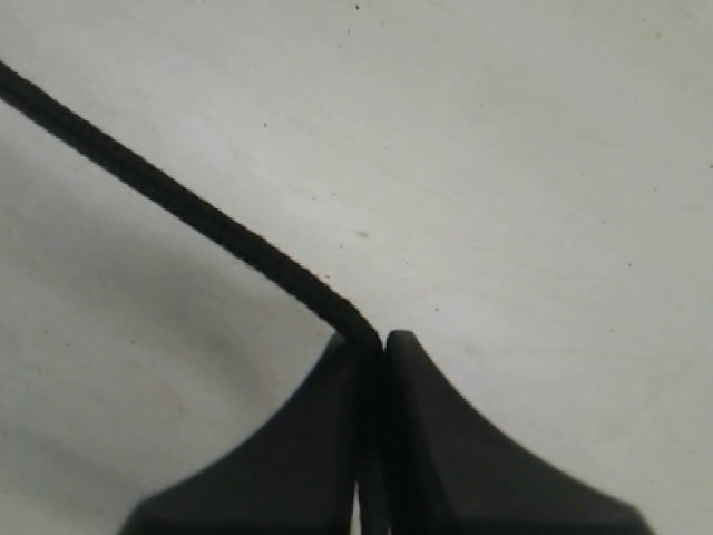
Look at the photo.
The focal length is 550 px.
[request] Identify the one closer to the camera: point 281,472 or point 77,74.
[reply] point 281,472
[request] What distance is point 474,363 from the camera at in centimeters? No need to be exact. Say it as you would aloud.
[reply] twenty centimetres
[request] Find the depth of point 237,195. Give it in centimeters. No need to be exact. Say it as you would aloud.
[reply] eighteen centimetres
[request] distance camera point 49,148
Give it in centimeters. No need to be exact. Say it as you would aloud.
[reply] sixteen centimetres
